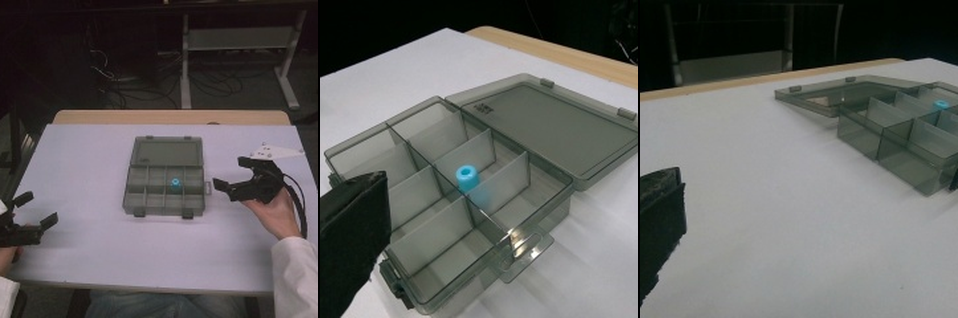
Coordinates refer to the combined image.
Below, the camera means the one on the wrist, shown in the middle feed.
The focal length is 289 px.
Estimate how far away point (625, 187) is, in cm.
25.1
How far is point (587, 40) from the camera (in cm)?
136.6
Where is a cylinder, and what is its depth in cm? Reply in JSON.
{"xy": [466, 178], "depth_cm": 22.9}
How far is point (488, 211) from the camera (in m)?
0.238
